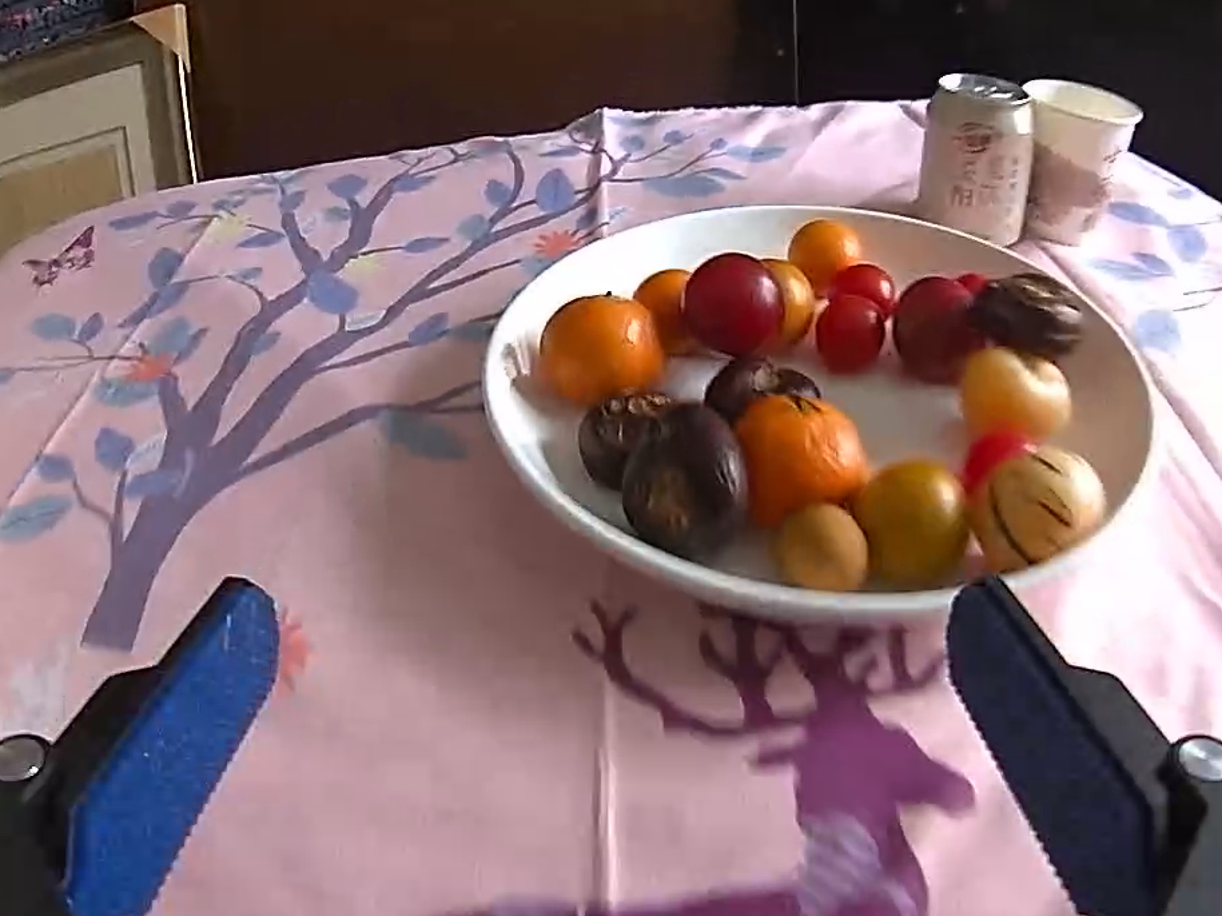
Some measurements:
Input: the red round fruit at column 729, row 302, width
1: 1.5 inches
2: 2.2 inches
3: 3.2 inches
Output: 1
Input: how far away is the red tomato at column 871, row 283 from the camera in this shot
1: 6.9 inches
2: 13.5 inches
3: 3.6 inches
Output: 2
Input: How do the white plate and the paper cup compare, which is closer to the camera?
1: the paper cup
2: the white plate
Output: 2
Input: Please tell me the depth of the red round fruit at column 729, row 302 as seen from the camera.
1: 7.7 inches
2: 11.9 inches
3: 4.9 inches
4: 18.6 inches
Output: 2
